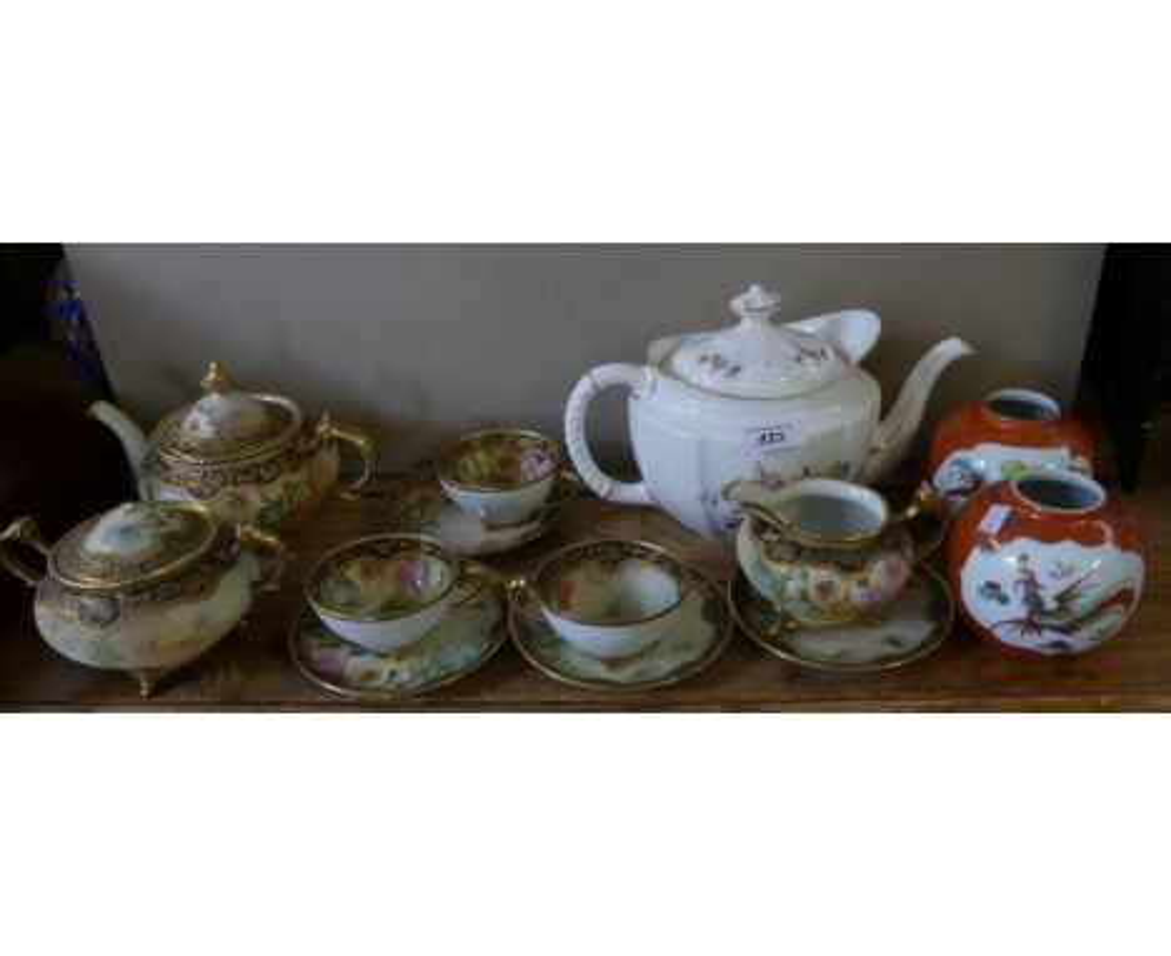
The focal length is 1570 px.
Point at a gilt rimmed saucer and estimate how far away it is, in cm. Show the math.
Pixel: (854, 639)
Endpoints: (741, 629), (952, 621)
Apparent span = sqrt((952 - 741)^2 + (629 - 621)^2) = 211 px
True span ≈ 13.0 cm
Distance from the camera = focal length * true span / apparent span = 1570 * 13.0 / 211 = 96.7 cm
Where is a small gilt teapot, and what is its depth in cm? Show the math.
Pixel: (238, 454)
Endpoints: (91, 414), (374, 466)
Apparent span = sqrt((374 - 91)^2 + (466 - 414)^2) = 288 px
True span ≈ 18.9 cm
Distance from the camera = focal length * true span / apparent span = 1570 * 18.9 / 288 = 103.0 cm
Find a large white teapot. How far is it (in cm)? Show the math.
Pixel: (751, 411)
Endpoints: (571, 451), (967, 351)
Apparent span = sqrt((967 - 571)^2 + (451 - 351)^2) = 408 px
True span ≈ 25.9 cm
Distance from the camera = focal length * true span / apparent span = 1570 * 25.9 / 408 = 99.7 cm
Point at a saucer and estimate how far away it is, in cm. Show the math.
Pixel: (411, 661)
Endpoints: (299, 669), (506, 629)
Apparent span = sqrt((506 - 299)^2 + (669 - 629)^2) = 211 px
True span ≈ 13.0 cm
Distance from the camera = focal length * true span / apparent span = 1570 * 13.0 / 211 = 96.7 cm
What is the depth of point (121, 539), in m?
0.93
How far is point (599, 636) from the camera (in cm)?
93.0
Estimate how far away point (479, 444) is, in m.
1.12
